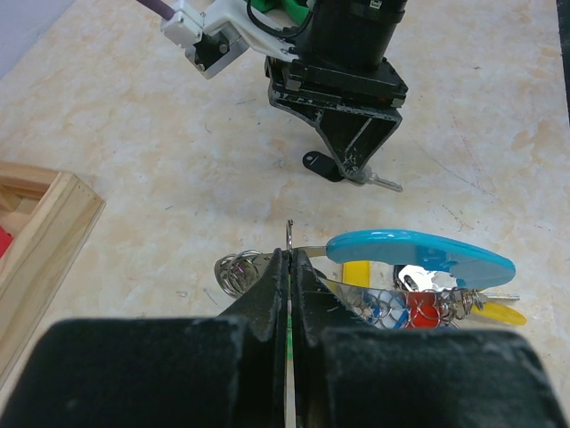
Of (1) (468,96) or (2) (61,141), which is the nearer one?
(1) (468,96)

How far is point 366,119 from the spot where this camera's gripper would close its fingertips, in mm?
153

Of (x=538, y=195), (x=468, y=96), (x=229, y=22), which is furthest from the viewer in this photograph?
(x=468, y=96)

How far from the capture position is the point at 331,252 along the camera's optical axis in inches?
5.77

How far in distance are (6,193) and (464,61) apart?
506 millimetres

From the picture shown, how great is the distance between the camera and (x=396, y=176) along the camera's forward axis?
1.073 feet

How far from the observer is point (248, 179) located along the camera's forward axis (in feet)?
1.140

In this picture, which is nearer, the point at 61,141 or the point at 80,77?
the point at 61,141

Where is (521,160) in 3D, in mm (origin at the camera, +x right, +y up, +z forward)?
(215, 50, 319)

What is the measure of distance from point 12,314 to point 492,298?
1.235ft

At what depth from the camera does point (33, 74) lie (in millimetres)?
482

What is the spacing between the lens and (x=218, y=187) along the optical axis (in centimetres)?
34.7

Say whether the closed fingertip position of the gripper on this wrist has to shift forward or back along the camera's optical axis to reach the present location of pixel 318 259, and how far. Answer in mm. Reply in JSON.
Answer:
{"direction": "forward", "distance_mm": 148}

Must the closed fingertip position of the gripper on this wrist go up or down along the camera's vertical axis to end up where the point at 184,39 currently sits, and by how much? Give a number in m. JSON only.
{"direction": "up", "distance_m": 0.126}

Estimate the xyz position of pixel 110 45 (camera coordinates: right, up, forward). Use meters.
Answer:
(-0.256, 0.242, 0.493)

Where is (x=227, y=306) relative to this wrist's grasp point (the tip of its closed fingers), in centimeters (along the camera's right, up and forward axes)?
(-5.2, -5.7, 13.8)

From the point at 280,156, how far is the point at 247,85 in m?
0.119

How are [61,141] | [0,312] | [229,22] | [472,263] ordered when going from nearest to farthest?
[472,263]
[229,22]
[0,312]
[61,141]

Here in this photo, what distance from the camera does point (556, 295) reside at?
10.22 inches

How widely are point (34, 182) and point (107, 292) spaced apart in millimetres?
122

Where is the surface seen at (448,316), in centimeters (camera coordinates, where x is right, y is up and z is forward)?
(11.5, -7.4, 25.1)

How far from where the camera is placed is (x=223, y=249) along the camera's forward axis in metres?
0.313

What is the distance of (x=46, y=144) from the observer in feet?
1.343

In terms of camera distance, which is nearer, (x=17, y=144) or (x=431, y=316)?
(x=431, y=316)

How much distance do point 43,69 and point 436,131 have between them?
529 mm

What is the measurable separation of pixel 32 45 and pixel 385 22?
56.1 cm

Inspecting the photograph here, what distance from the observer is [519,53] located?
0.385 metres
